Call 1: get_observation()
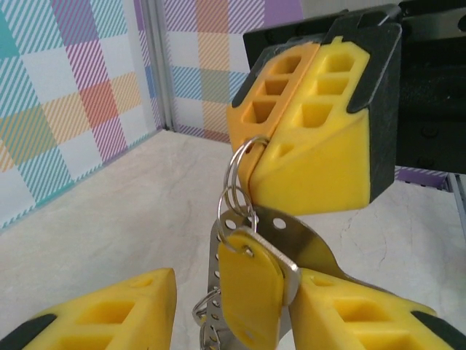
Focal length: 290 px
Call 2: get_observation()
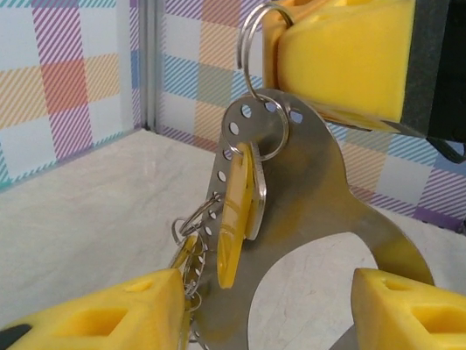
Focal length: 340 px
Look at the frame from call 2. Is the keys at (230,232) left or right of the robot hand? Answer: left
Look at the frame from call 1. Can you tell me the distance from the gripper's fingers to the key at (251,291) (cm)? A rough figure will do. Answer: about 1 centimetre
